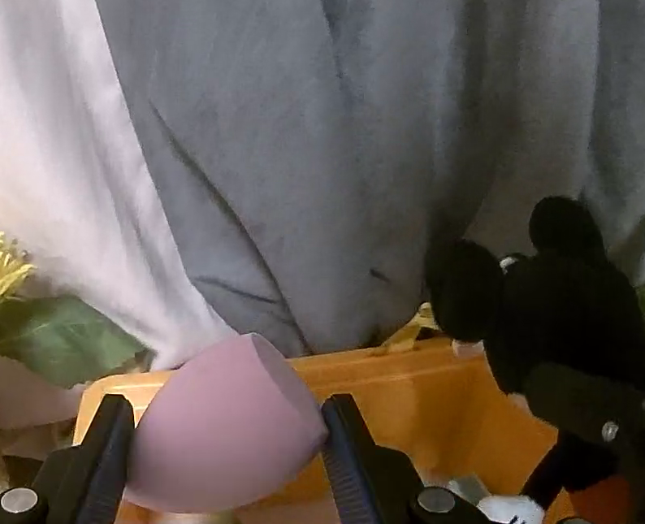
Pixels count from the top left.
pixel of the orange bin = (435, 400)
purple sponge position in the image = (218, 442)
